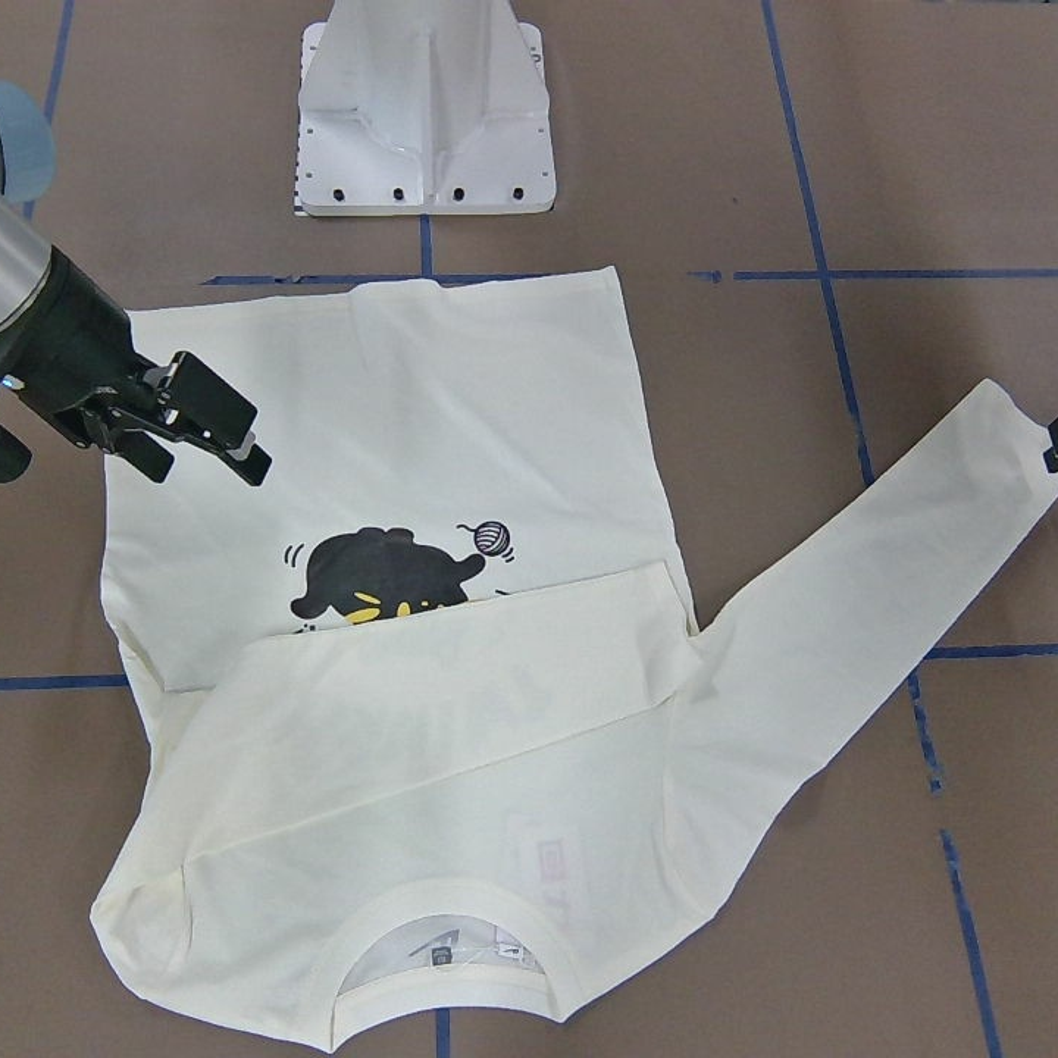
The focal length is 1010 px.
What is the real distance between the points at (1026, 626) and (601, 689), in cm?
37.8
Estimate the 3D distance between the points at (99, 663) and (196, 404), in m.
0.349
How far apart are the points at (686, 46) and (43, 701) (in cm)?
95.9
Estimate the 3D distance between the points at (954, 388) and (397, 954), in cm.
71.7
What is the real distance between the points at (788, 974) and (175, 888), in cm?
45.8
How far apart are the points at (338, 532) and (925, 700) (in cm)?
51.3
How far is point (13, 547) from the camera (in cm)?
86.3
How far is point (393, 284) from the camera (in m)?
0.993
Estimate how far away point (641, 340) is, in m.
0.979
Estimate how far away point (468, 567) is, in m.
0.871
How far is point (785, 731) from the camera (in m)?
0.825
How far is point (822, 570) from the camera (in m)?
0.888
